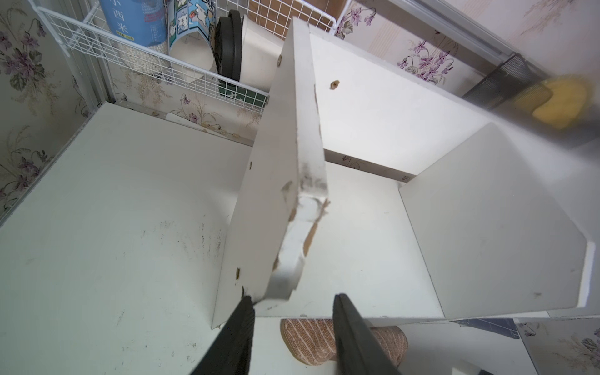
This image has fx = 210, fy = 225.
I need to line up with the tan-brown striped terry cloth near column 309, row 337. How far sideways, in centimetres?
2.1 cm right

To line the tool tip up with the tan-brown striped terry cloth, do you move up or down in the image?
down

Advance the TCP 30 cm along its approach direction: would it remain short of the tan-brown striped terry cloth? Yes or no?
no

